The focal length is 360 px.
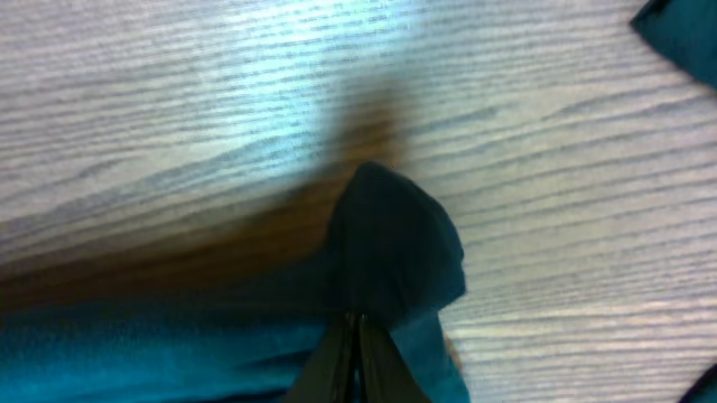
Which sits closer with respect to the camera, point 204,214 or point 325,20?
point 325,20

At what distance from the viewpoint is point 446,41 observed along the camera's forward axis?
6.45 inches

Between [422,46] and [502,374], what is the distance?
195mm

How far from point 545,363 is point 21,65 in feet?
1.047

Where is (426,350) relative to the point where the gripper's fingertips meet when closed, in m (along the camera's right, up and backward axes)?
(0.041, -0.053, -0.115)

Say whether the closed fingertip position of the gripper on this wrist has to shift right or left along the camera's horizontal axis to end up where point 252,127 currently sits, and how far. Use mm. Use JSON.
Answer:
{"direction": "left", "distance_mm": 50}

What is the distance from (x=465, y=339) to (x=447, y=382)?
0.097 ft

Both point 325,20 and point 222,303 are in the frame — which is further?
point 222,303

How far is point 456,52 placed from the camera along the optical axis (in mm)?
165

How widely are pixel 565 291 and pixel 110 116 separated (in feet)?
0.840

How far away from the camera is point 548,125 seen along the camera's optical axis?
0.573 feet

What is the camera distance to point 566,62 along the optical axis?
0.544 ft

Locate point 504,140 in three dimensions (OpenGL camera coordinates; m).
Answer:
(0.073, 0.029, -0.177)

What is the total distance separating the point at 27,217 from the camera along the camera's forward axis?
19.2 cm

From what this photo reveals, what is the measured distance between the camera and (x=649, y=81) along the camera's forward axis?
0.550ft

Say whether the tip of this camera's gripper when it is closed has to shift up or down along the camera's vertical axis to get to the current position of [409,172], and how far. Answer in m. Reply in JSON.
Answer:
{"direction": "up", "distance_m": 0.048}

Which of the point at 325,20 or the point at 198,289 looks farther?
the point at 198,289

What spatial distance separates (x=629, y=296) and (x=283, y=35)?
23.0 cm

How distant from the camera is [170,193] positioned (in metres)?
0.187

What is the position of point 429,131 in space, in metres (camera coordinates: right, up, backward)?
(0.036, 0.033, -0.176)

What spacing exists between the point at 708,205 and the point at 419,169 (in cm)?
15.1

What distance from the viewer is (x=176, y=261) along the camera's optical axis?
0.655 feet

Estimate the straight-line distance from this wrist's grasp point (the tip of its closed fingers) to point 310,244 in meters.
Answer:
0.104

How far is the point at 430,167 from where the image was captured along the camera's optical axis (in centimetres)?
18.2

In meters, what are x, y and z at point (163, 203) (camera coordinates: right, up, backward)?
(-0.100, -0.002, -0.189)
